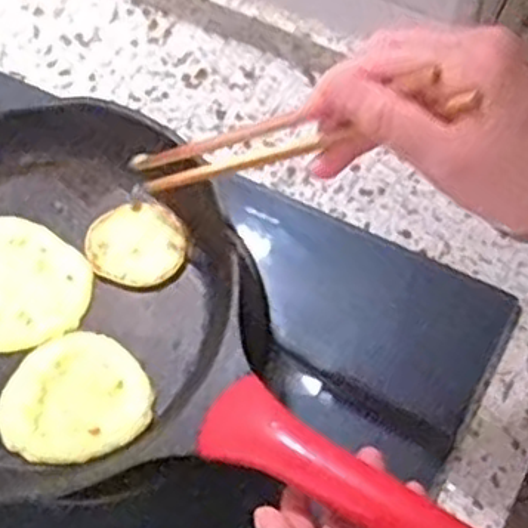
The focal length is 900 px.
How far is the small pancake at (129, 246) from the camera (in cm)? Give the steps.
Endpoints: (83, 245), (189, 245)
Real size ≈ 6.7 cm
Size in pixels = 189 − 83 = 106 px
Distance from the camera = focal length × real size / size in pixels = 900 × 6.7 / 106 = 56.9 cm
